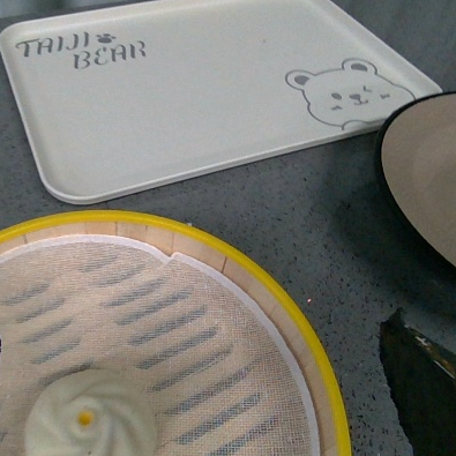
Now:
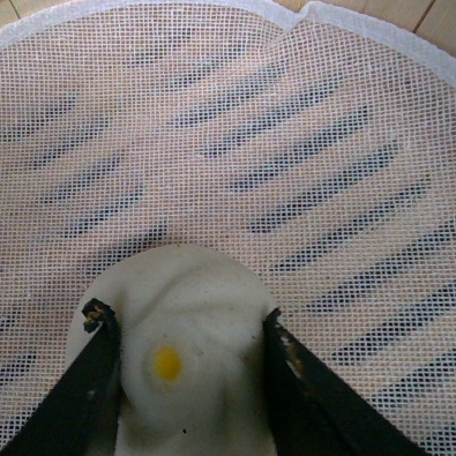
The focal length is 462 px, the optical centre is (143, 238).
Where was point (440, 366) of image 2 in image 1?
[230, 446]
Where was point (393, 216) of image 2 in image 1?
[213, 364]
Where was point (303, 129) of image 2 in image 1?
[171, 314]
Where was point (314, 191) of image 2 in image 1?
[174, 348]
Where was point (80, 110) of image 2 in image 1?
[51, 292]
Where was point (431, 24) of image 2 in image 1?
[227, 271]
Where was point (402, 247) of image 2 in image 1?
[217, 381]
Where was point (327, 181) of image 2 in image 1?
[181, 343]
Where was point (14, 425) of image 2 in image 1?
out of view
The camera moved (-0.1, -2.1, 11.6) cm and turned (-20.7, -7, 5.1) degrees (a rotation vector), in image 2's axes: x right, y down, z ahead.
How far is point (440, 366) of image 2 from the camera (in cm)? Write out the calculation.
Same point in image 1: (230, 446)
Lens distortion: small
Corrected for the turn = (230, 446) rotated by (20.7, 7, -5.1) degrees = (291, 260)
Parallax in x = 291 - 440 = -149 px
Pixels from centre = 291 - 143 = 148 px
Depth = (focal length * move right - pixels from centre * move ahead) / parallax = (462 * (-0.1) - 148 * 11.6) / (-149) = (-46.2 - 1716.8) / (-149) = -1763 / (-149) = 11.8 cm
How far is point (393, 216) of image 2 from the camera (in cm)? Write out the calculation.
Same point in image 1: (213, 364)
Lens distortion: small
Corrected for the turn = (213, 364) rotated by (20.7, 7, -5.1) degrees = (273, 186)
Parallax in x = 273 - 393 = -120 px
Pixels from centre = 273 - 143 = 130 px
Depth = (focal length * move right - pixels from centre * move ahead) / parallax = (462 * (-0.1) - 130 * 11.6) / (-120) = (-46.2 - 1508) / (-120) = -1554.2 / (-120) = 13.0 cm
